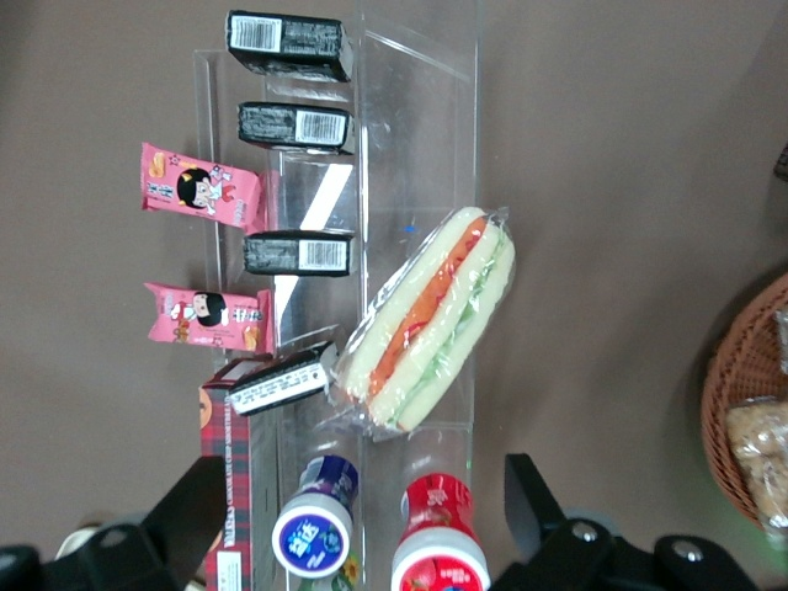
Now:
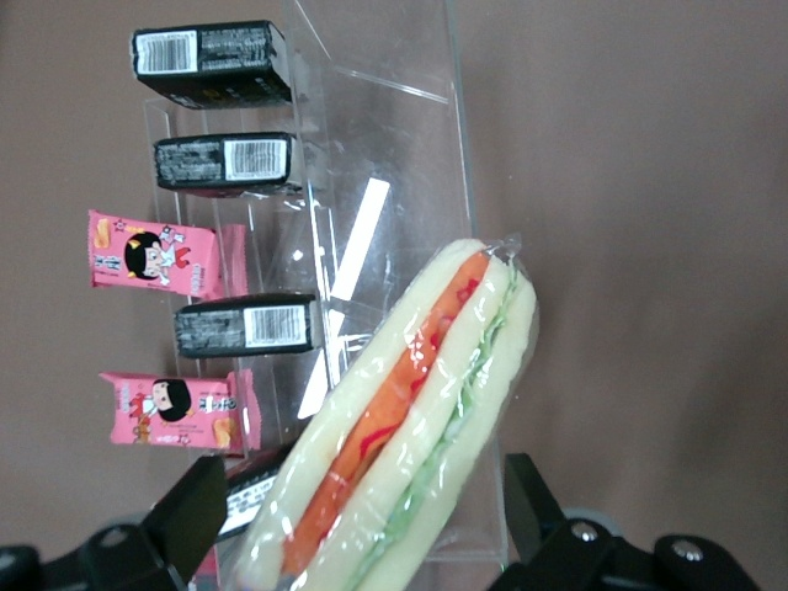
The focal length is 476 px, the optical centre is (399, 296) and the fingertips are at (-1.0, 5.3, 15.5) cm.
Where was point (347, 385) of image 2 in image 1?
[398, 295]
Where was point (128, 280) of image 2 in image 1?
[179, 207]
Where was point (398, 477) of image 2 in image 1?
[429, 350]
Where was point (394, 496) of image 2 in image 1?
[428, 359]
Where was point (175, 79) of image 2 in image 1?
[259, 54]
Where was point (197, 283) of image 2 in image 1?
[239, 216]
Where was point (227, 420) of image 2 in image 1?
[255, 328]
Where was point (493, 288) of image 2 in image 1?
[488, 242]
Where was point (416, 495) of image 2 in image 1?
[438, 361]
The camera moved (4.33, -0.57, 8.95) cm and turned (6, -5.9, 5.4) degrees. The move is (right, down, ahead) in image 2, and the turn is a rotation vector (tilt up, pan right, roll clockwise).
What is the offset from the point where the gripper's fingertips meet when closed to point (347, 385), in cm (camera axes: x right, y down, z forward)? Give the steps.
Same point in image 1: (398, 295)
Lens distortion: small
Without the rotation = (398, 295) rotated by (-6, 5.9, -5.4) degrees = (450, 343)
Disparity in x = 450 - 347 = 103 px
Pixels from centre = 450 - 399 = 51 px
Depth = (focal length · move right - pixels from centre · move ahead) / disparity = (476 · 4.33 - 51 · 8.95) / 103 = (2061.08 - 456.45) / 103 = 1604.63 / 103 = 15.6 cm
Right of the camera = (x - centre x) · depth / focal length = (347 - 399) · 15.6 / 476 = -1.7 cm
Down from the camera = (y - centre y) · depth / focal length = (385 - 296) · 15.6 / 476 = 2.9 cm
Offset = (right, down, depth) - fingertips = (-1.7, 2.9, 15.6) - (-1.0, 5.3, 15.5) = (-0.7, -2.4, 0.1) cm
Is that point where the fingertips would close? no
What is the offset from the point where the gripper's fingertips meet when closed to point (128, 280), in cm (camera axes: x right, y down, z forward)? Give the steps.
Same point in image 1: (179, 207)
Lens distortion: small
Without the rotation = (179, 207) rotated by (-6, 5.9, -5.4) degrees = (233, 278)
Disparity in x = 233 - 128 = 105 px
Pixels from centre = 233 - 399 = -166 px
Depth = (focal length · move right - pixels from centre · move ahead) / disparity = (476 · 4.33 - (-166) · 8.95) / 105 = (2061.08 - (-1485.7)) / 105 = 3546.78 / 105 = 33.8 cm
Right of the camera ≈ -19.4 cm
Down from the camera ≈ -1.2 cm
Offset = (right, down, depth) - fingertips = (-19.4, -1.2, 33.8) - (-1.0, 5.3, 15.5) = (-18.4, -6.5, 18.3) cm
Is that point where the fingertips would close? no
